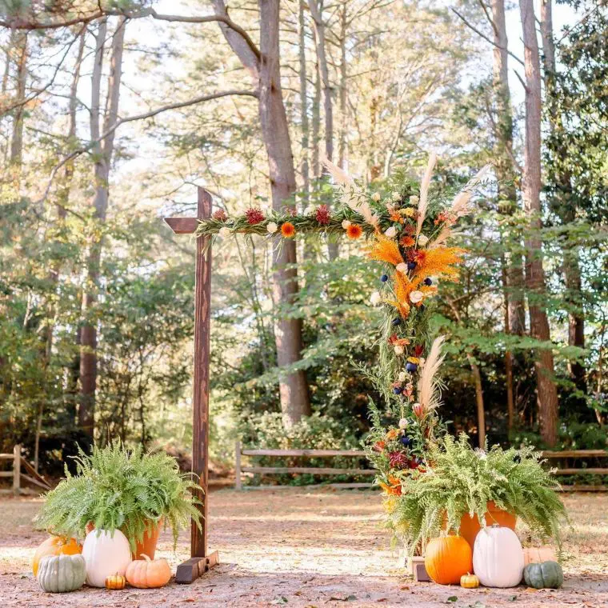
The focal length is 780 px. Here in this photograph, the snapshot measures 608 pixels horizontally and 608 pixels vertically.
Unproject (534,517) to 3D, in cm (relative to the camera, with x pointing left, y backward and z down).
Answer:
(-154, -521, 142)

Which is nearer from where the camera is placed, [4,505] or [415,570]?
[415,570]

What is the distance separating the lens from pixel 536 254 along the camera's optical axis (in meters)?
12.0

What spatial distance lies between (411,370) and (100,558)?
8.51 ft

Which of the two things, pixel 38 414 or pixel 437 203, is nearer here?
pixel 437 203

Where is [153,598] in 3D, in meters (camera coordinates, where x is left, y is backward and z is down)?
(0.95, -4.91, 1.85)

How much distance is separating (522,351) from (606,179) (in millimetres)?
3425

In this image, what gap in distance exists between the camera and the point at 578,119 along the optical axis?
14273 mm

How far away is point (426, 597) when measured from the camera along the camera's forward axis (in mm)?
4770

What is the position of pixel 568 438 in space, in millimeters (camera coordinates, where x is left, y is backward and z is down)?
(-4487, -13250, 2288)

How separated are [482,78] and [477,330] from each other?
600 cm

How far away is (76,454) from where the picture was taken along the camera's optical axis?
16.3 metres

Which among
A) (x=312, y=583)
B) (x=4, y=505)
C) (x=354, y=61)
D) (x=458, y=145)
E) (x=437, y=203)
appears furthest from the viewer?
(x=354, y=61)

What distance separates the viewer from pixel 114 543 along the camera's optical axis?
5227 mm

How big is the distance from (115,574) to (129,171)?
18.6 meters

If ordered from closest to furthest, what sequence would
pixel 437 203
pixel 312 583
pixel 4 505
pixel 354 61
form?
1. pixel 312 583
2. pixel 437 203
3. pixel 4 505
4. pixel 354 61

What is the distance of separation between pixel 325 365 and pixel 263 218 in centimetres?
895

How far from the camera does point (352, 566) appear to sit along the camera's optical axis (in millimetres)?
6074

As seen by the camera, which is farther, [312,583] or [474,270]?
[474,270]

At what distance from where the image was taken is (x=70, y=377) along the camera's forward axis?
1741cm

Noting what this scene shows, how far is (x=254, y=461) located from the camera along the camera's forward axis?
1460 centimetres

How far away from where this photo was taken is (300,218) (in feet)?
20.7

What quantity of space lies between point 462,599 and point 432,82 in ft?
49.7
